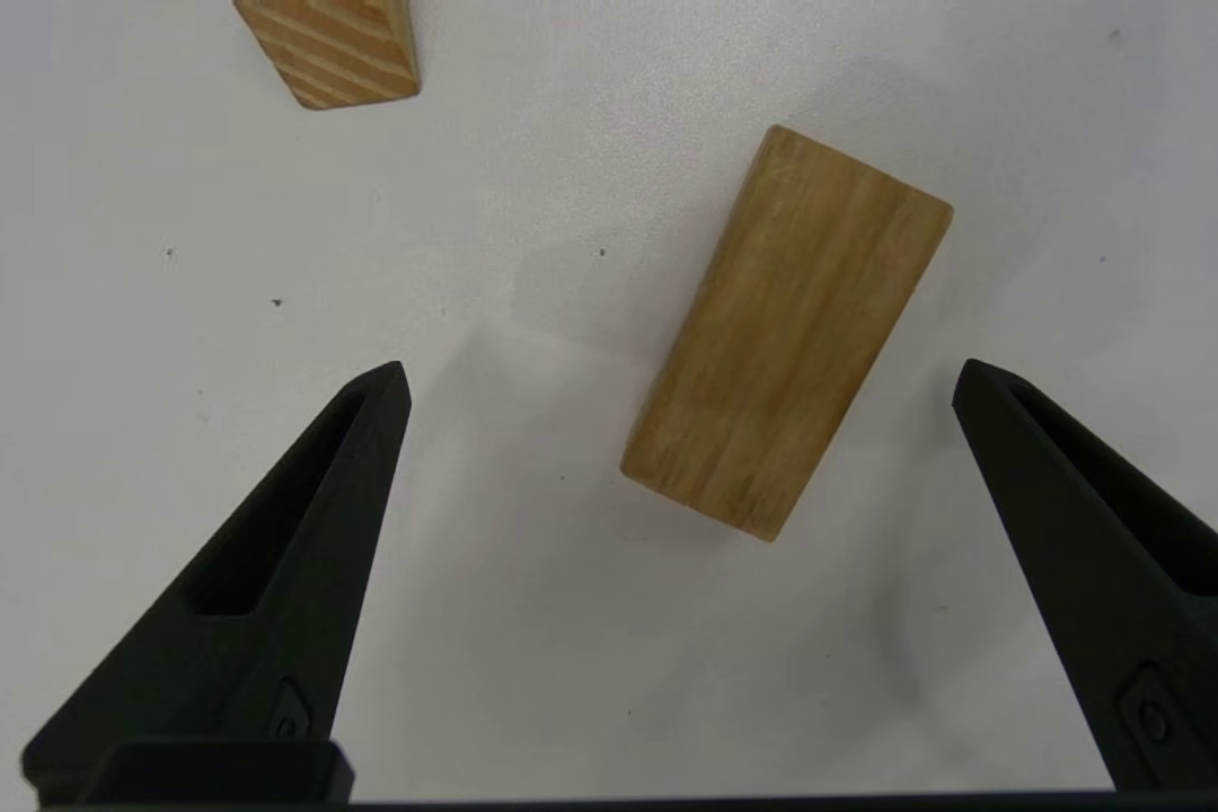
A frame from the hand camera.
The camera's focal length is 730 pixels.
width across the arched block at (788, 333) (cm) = 2.9
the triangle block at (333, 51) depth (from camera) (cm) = 12.9
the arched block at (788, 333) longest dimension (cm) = 5.9
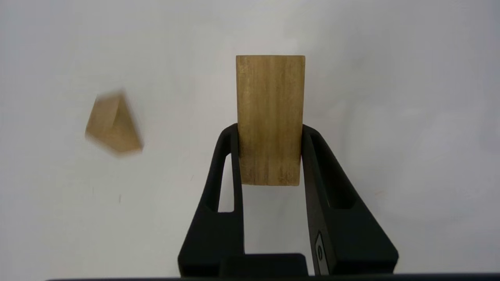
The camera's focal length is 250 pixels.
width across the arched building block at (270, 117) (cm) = 2.8
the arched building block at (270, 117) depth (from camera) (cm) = 10.9
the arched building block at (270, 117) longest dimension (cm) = 5.8
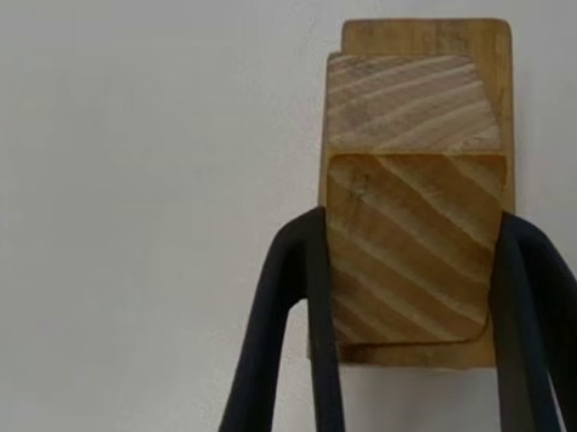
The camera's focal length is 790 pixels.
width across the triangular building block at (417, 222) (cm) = 2.6
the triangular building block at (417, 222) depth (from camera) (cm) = 11.6
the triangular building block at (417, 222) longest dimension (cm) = 4.5
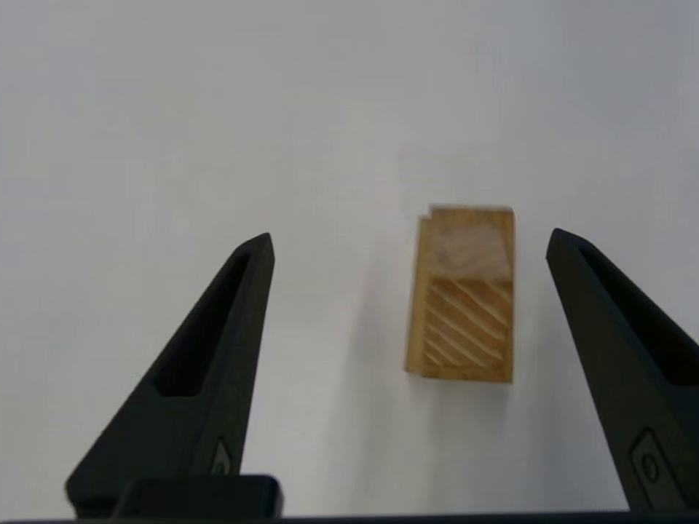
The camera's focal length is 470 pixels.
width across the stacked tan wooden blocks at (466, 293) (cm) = 3.5
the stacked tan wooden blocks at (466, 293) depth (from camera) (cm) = 16.1
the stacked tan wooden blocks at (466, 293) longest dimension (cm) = 6.0
